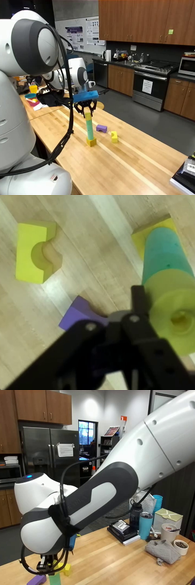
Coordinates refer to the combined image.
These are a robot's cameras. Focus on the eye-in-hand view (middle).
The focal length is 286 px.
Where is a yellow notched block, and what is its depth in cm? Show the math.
Position in the image: (26, 259)
Edge pixels: (33, 282), (37, 221)
Size in the image = sqrt((37 - 33)^2 + (282 - 221)^2) = 61 px
Actual size ≈ 7.9 cm
Depth = focal length * actual size / size in the image = 286 * 7.9 / 61 = 37.0 cm
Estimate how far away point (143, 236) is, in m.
0.324
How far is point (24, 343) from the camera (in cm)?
45.0
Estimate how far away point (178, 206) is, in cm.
36.1
